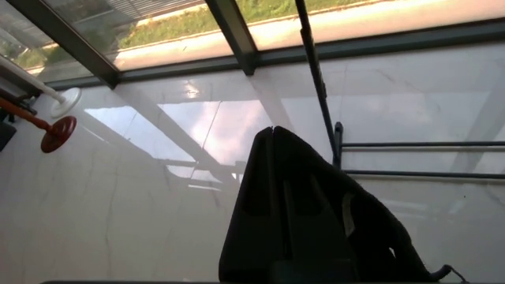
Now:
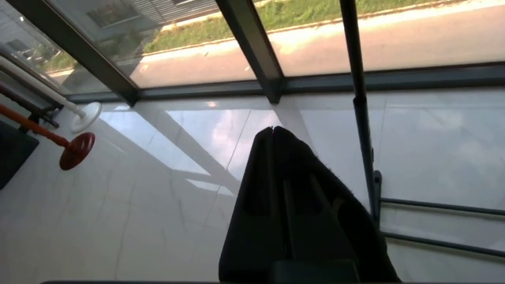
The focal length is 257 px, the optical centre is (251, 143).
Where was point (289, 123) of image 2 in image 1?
[263, 91]
